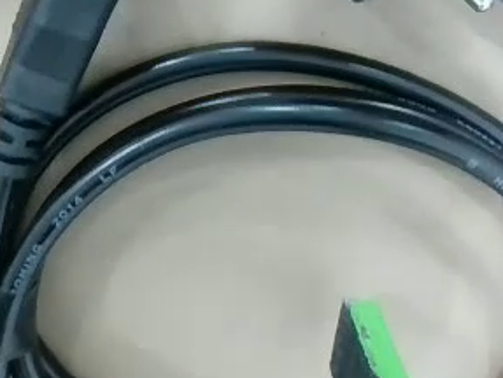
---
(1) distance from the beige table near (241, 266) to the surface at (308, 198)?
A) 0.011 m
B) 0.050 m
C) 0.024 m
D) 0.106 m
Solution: C)
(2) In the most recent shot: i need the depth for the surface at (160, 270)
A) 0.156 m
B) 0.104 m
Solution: A)
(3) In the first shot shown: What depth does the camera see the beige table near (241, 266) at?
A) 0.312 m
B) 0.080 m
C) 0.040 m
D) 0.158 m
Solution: D)
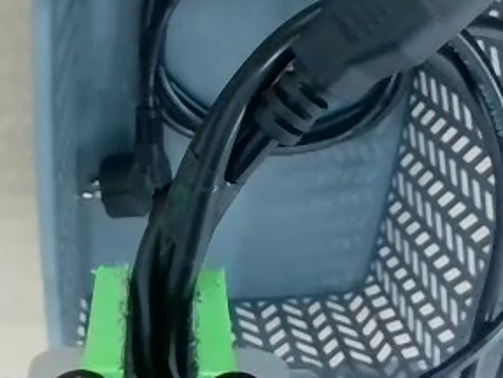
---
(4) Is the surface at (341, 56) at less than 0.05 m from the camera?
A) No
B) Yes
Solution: A)
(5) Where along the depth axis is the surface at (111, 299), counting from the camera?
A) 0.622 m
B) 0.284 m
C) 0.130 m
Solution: C)
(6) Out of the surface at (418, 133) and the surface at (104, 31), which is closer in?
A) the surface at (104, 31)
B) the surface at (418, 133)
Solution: A)
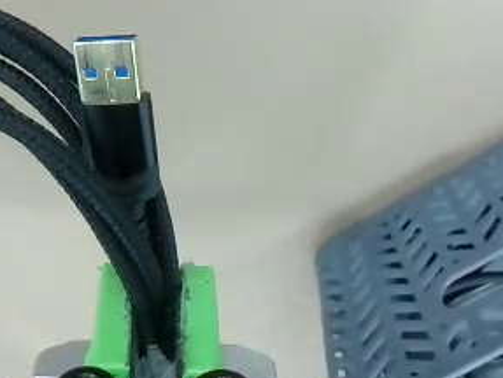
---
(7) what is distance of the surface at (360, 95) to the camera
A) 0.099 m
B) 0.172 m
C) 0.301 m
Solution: C)
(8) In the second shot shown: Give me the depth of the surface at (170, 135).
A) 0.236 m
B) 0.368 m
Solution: B)
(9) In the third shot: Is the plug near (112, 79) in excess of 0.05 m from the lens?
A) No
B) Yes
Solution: B)
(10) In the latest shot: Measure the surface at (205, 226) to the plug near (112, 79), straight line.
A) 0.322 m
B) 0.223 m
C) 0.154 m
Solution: B)
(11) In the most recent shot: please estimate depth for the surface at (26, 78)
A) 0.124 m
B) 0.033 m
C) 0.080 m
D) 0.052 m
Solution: A)
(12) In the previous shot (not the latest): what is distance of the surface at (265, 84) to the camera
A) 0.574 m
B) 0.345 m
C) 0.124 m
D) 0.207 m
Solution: C)
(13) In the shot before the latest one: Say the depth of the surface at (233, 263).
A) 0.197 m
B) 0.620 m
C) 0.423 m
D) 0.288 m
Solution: C)
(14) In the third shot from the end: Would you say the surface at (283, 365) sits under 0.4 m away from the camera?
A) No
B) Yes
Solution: B)
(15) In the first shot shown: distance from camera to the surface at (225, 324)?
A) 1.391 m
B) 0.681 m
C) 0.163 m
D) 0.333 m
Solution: C)
